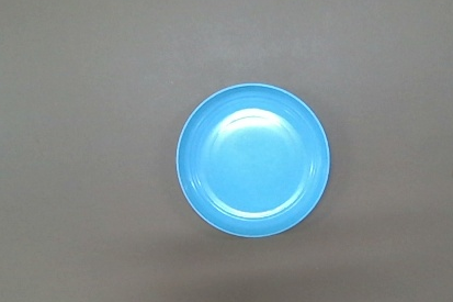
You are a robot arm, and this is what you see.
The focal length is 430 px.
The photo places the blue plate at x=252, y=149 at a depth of 56.4 centimetres.
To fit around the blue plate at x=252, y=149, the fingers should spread 19.7 centimetres.
